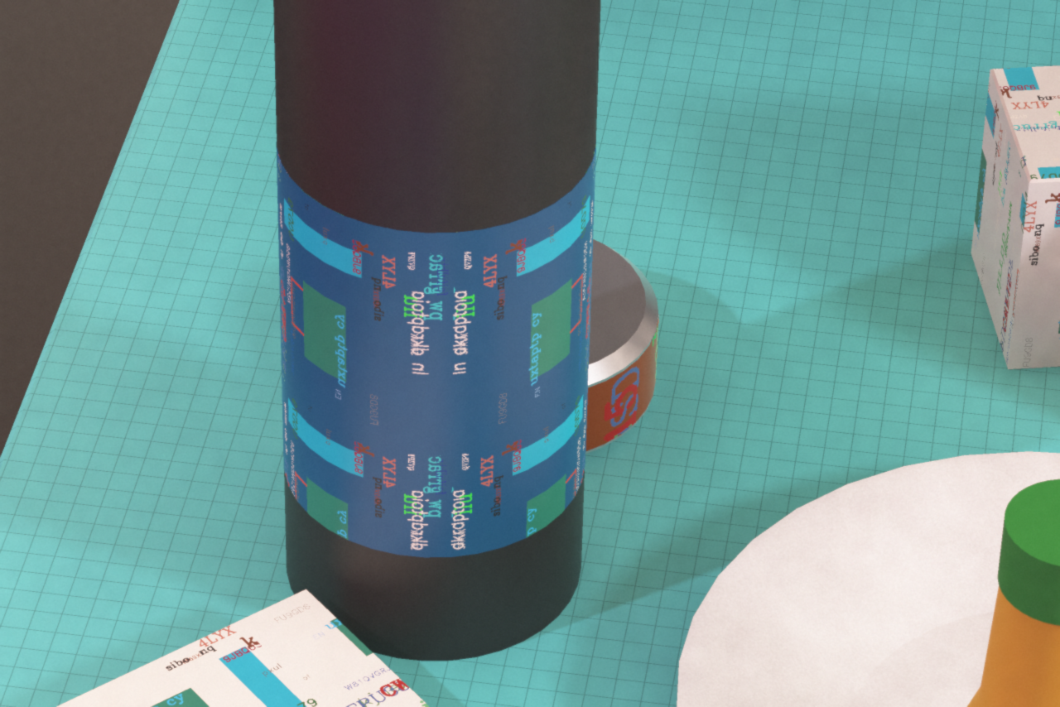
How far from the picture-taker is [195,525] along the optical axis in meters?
1.276

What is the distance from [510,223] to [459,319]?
33mm

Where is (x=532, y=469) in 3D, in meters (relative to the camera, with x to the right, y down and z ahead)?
(0.001, 0.033, 1.199)

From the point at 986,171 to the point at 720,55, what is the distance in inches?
5.94

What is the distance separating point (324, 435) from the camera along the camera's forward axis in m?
1.194

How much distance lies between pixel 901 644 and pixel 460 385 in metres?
0.162

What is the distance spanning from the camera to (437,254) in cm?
113.9

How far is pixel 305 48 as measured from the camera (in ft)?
3.666

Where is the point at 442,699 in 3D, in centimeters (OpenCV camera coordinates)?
(-2.5, 9.9, 121.9)

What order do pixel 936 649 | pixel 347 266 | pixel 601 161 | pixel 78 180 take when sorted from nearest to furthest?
pixel 347 266 → pixel 936 649 → pixel 601 161 → pixel 78 180

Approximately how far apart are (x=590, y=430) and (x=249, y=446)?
0.345 ft

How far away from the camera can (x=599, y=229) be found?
4.581 ft

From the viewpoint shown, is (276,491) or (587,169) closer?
(587,169)

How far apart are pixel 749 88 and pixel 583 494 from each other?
0.261 meters

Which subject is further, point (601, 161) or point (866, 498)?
point (601, 161)

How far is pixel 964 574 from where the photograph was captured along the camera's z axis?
1.252 metres

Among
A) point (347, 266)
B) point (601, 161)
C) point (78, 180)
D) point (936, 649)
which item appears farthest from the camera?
point (78, 180)

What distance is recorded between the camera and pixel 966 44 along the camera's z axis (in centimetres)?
148.5

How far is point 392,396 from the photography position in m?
1.171

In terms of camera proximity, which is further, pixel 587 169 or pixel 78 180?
pixel 78 180

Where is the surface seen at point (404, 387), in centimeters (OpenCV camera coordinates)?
(-3.5, 0.9, 116.8)

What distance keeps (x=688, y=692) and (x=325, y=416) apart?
12.8 cm

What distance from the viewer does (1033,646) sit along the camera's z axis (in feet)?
3.068
